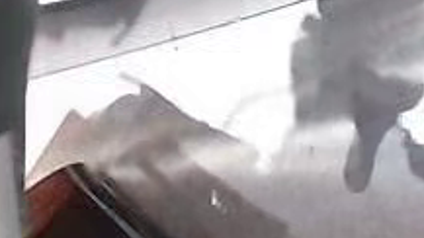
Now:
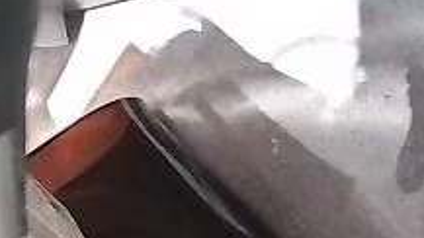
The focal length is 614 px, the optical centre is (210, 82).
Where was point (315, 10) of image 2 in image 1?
[245, 73]
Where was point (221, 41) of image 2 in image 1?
[159, 104]
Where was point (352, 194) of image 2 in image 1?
out of view
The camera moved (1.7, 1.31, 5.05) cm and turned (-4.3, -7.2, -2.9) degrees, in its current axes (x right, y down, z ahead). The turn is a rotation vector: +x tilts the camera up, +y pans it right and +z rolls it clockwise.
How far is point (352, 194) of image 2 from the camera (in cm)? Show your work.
Same point in image 1: out of view, so can't triangulate
Estimated depth ≈ 52.7 cm
